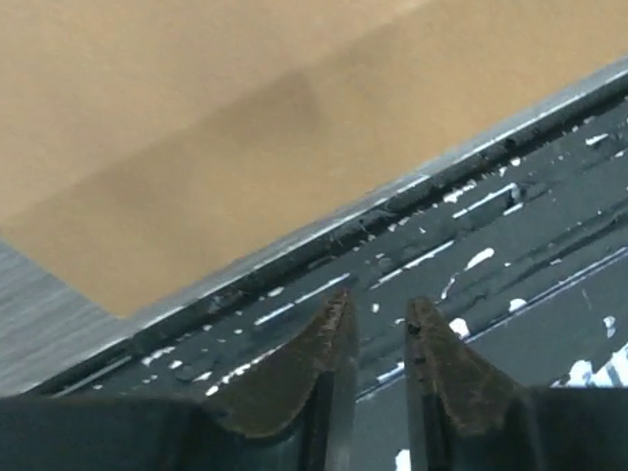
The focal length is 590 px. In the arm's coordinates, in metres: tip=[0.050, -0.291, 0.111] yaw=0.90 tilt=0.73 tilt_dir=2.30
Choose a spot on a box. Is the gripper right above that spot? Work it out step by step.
Box: at (172, 73)
Going straight down, the gripper lands at: (344, 247)
Error right in the picture ≈ -0.053 m
Error up in the picture ≈ 0.061 m
Picture right, in the arm's axes = (cos(yaw), sin(yaw)) = (cos(0.90), sin(0.90)) = (0.622, 0.783)
Picture up, in the arm's axes = (-sin(yaw), cos(yaw)) = (-0.783, 0.622)
Move = error right × picture right + error up × picture up = -0.053 × (0.622, 0.783) + 0.061 × (-0.783, 0.622) = (-0.081, -0.004) m
New position = tip + move = (0.050, -0.291) + (-0.081, -0.004) = (-0.031, -0.295) m
Distance to move = √((-0.081)² + (-0.004)²) = 0.081 m
Lined up (within 0.02 m)? 0.081 ≥ 0.02, so no
